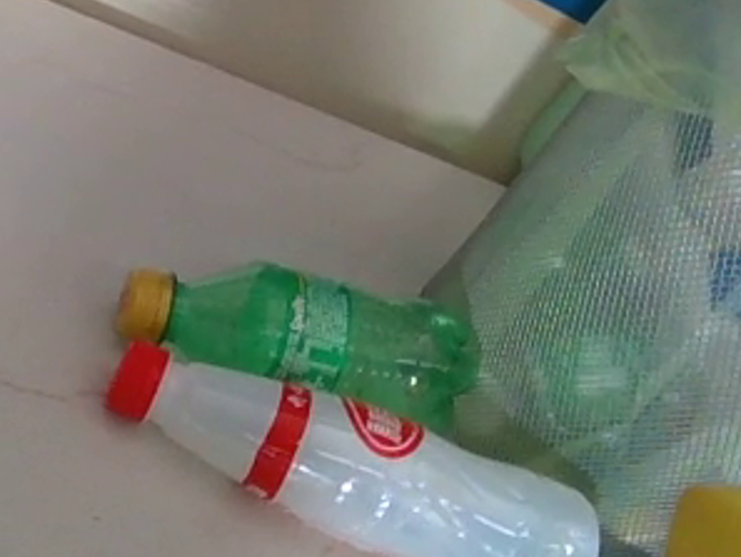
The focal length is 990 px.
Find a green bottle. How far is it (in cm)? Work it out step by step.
Location: (405, 358)
Edges: (130, 278), (475, 379)
Span in pixels = √((475 - 130)² + (379 - 278)²) = 359 px
True span ≈ 16.6 cm
Distance from the camera = focal length · true span / span in pixels = 990 · 16.6 / 359 = 45.8 cm
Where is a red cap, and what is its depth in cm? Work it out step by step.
Location: (143, 365)
Edges: (122, 416), (152, 345)
Span in pixels = √((152 - 122)² + (416 - 345)²) = 77 px
True span ≈ 3.0 cm
Distance from the camera = focal length · true span / span in pixels = 990 · 3.0 / 77 = 38.6 cm
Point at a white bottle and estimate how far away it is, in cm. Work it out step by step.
Location: (348, 465)
Edges: (330, 532), (380, 410)
Span in pixels = √((380 - 330)² + (532 - 410)²) = 132 px
True span ≈ 5.1 cm
Distance from the camera = focal length · true span / span in pixels = 990 · 5.1 / 132 = 38.2 cm
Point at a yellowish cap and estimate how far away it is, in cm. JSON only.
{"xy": [148, 290], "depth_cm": 41.3}
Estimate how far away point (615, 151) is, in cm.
41.9
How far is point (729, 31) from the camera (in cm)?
36.4
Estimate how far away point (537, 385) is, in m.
0.431
